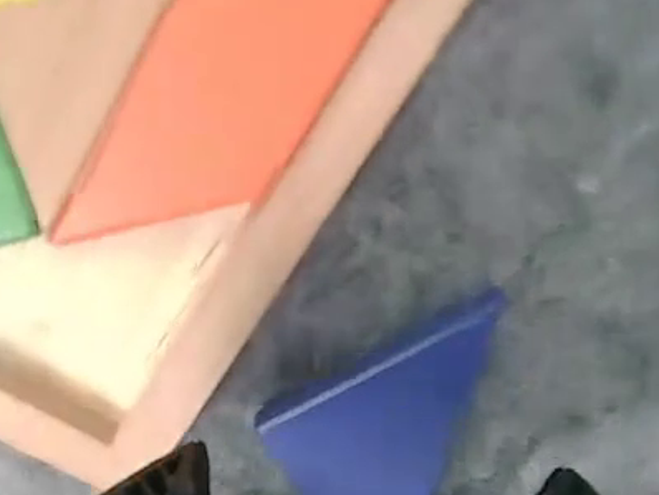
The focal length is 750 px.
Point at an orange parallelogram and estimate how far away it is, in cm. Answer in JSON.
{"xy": [219, 90], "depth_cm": 11.5}
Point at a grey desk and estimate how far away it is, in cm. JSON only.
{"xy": [648, 204], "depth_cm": 13.1}
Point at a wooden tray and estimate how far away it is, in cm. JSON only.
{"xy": [350, 121], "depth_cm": 11.5}
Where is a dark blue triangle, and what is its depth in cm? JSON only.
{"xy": [383, 427], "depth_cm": 14.0}
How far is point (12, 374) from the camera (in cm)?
14.0
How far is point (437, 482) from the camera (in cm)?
15.3
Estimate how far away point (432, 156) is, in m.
0.130
